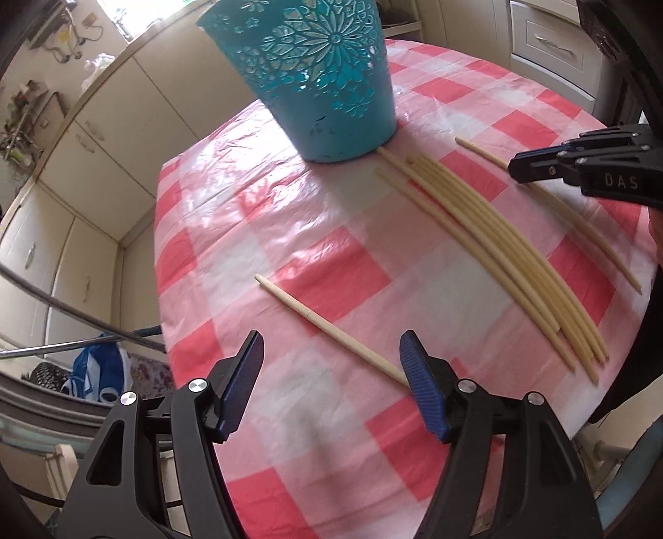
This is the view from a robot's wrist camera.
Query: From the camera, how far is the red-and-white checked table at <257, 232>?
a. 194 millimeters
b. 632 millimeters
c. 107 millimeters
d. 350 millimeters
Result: a.
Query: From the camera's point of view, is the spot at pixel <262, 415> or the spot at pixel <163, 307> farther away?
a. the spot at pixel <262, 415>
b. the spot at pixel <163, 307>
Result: b.
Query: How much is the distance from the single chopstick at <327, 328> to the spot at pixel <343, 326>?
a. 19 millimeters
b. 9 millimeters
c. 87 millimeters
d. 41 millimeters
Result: b.
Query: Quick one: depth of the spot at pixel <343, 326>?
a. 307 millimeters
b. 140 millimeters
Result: b.
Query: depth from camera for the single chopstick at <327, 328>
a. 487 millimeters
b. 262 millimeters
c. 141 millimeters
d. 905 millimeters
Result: c.
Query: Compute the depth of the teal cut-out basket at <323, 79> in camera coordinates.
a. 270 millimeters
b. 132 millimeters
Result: b.
